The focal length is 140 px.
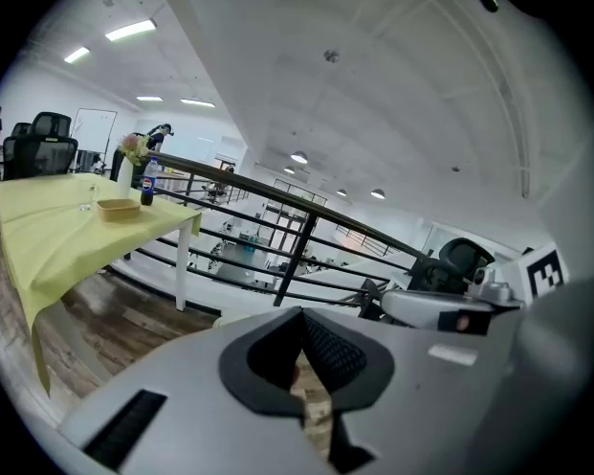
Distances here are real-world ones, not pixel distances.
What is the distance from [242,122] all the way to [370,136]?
3325mm

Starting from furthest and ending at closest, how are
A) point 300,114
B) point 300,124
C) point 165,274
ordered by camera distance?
point 300,124 > point 300,114 > point 165,274

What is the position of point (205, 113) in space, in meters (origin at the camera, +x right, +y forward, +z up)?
(-3.229, 3.594, 4.361)

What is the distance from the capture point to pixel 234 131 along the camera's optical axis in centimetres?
424.8

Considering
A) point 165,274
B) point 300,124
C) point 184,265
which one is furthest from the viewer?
point 300,124

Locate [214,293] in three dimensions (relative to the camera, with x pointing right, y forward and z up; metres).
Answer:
(-0.678, 1.054, -0.464)

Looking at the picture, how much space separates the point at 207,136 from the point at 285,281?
18.948ft

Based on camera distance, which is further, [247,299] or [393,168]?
[393,168]

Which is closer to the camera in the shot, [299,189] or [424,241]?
[424,241]

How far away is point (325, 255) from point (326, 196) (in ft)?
9.988

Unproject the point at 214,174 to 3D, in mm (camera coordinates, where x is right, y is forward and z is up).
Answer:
(-506, 774, 385)

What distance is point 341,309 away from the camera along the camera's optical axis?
1.452 m

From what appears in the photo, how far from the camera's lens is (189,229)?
71.5 cm

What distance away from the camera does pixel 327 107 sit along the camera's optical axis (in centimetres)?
280.9

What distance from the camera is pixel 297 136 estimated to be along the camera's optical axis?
4.263 m

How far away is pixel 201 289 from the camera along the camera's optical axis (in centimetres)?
101.9

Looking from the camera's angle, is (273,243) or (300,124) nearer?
(300,124)

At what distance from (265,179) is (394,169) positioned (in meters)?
5.742

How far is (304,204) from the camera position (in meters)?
0.928

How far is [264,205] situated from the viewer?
7462mm

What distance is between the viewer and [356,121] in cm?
290.7

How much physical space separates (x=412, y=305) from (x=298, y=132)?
17.267ft

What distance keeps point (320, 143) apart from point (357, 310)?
486.6 cm
